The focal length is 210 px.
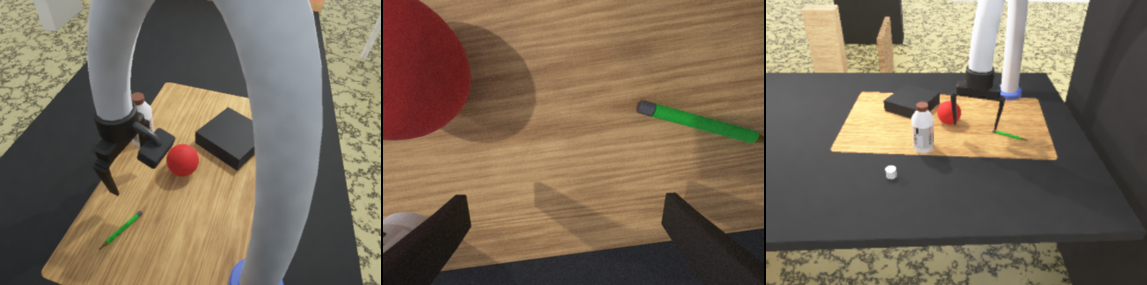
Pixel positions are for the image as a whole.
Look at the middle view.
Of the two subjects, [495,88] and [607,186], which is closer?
[495,88]

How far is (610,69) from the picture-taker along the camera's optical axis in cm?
14.1

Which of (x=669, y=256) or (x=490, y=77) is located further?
(x=669, y=256)

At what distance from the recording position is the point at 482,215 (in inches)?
6.75

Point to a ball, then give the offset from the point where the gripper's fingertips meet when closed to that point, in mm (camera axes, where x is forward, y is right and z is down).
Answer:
(420, 71), offset (-29, -59, -66)

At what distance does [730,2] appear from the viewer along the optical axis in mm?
130

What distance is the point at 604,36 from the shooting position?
135 mm

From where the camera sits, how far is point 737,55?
13.9 cm

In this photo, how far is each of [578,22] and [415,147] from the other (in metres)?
0.144

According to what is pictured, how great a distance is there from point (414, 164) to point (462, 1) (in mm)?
119

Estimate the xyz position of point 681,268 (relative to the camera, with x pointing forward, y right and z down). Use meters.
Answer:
(0.190, 0.098, 0.113)

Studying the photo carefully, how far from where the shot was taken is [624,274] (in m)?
0.192

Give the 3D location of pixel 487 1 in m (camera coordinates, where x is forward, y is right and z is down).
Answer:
(0.129, -0.053, -0.086)

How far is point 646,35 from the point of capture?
0.443ft

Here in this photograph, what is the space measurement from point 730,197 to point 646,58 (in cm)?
12.9

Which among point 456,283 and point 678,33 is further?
point 456,283

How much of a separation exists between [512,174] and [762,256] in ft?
0.748

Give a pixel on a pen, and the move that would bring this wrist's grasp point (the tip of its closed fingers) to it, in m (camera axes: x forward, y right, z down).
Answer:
(698, 121), offset (0.027, 0.087, -0.051)

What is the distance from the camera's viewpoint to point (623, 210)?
6.76 inches
